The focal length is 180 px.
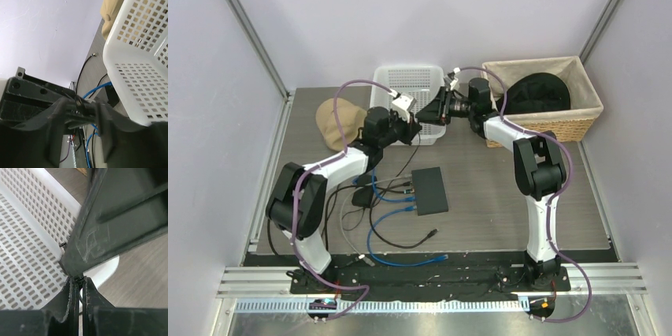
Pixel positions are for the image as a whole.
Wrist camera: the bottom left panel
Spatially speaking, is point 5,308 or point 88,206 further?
point 5,308

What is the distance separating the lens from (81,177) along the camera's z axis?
429mm

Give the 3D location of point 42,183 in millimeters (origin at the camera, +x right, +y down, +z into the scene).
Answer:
(-64, -106, 278)

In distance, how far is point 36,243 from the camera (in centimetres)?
32.8

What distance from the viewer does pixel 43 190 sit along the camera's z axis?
0.284m

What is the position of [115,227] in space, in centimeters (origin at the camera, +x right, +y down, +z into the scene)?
(1.8, -1.5, 10.5)

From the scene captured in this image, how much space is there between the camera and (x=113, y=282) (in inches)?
12.45

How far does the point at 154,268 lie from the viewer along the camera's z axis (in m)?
0.340

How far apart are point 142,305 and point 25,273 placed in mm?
207

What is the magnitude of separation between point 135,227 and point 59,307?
0.205ft

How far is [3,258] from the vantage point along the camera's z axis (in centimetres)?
30.7

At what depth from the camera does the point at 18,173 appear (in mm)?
309

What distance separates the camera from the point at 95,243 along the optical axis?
0.107 metres

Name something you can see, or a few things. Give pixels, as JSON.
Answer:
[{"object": "thin black cord", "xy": [80, 297]}]

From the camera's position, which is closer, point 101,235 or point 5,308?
point 101,235

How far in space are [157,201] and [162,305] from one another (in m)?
0.254

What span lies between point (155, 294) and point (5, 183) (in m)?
0.354

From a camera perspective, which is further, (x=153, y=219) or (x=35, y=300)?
(x=35, y=300)
